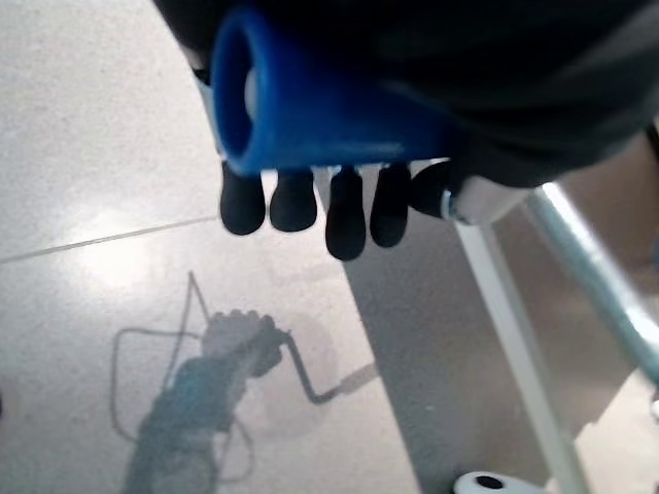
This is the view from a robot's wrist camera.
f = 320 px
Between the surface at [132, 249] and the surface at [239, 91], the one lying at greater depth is the surface at [132, 249].
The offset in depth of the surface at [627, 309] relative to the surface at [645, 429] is -61 cm.
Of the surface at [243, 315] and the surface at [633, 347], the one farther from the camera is the surface at [243, 315].
